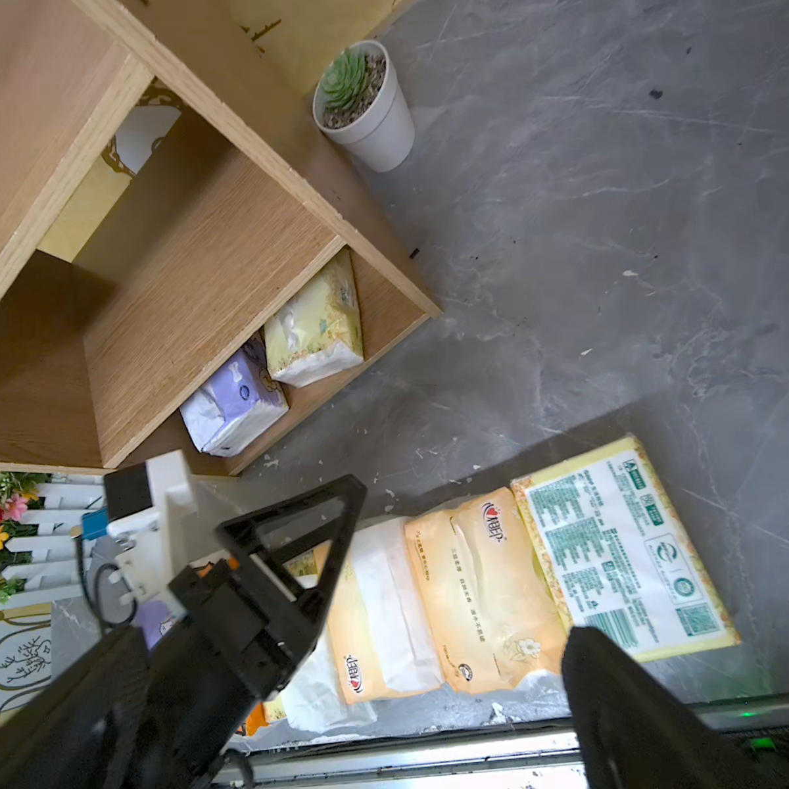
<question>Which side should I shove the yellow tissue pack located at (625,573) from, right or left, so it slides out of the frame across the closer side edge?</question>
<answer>left</answer>
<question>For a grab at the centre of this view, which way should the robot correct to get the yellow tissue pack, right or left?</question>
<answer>right</answer>
